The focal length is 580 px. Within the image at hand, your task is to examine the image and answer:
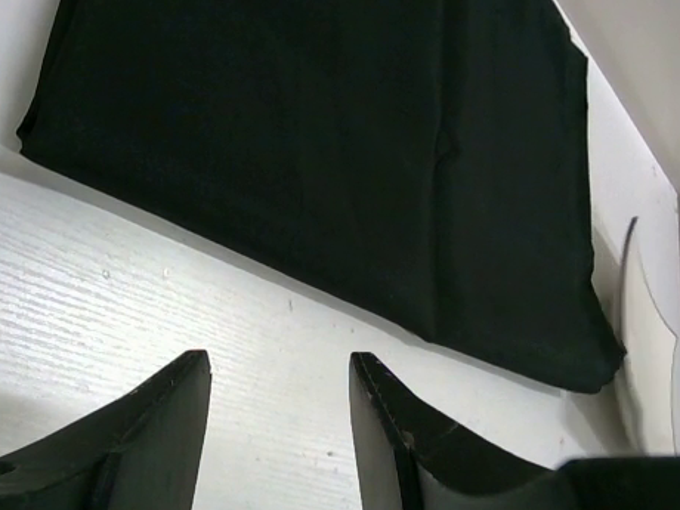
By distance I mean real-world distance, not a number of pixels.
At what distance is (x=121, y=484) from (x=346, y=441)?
0.21 metres

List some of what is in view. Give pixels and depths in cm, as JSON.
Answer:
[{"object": "black cloth placemat", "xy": [321, 132], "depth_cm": 27.9}, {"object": "plate", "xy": [646, 323], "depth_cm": 59.4}]

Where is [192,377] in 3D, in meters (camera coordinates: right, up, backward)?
(-0.032, -0.027, -0.124)

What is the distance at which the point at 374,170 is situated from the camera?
30.4 centimetres

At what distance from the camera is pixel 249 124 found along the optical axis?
245mm

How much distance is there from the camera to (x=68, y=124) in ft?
0.60

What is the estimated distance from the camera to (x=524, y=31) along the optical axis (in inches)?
19.23

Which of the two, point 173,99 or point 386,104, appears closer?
point 173,99

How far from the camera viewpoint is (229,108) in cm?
23.9

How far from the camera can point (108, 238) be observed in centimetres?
20.5

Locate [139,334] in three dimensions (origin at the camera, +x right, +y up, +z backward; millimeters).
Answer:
(-74, -29, -207)

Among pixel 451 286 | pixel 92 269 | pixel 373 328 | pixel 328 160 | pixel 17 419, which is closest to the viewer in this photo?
pixel 17 419

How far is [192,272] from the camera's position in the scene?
22.9cm

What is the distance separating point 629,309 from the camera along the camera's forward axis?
1.818 ft

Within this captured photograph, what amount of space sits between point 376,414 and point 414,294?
0.21 meters

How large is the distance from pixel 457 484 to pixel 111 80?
18.4cm

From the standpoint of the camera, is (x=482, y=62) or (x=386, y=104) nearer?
(x=386, y=104)

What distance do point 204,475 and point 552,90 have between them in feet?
1.44
